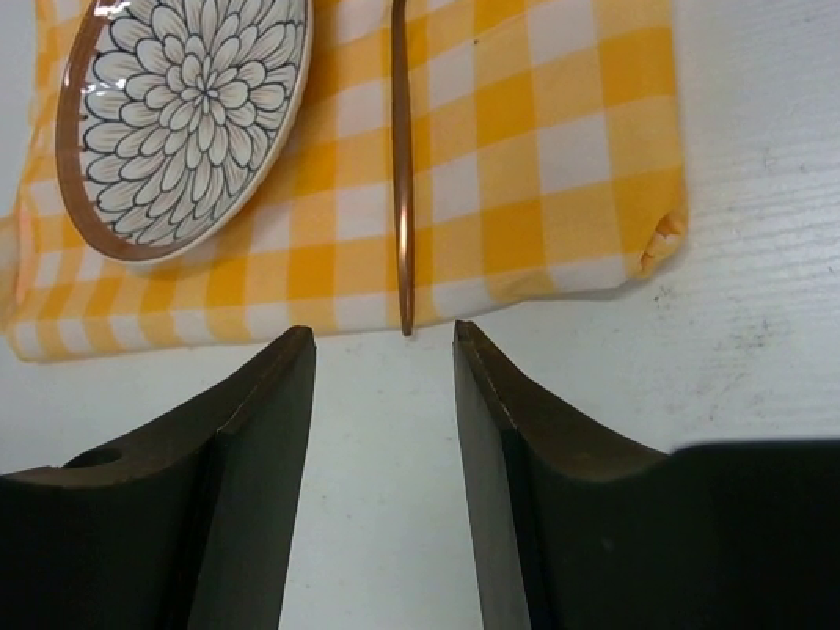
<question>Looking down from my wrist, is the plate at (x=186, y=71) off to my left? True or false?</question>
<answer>True.</answer>
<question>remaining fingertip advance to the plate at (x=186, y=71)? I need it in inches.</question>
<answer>Around 9.3 inches.</answer>
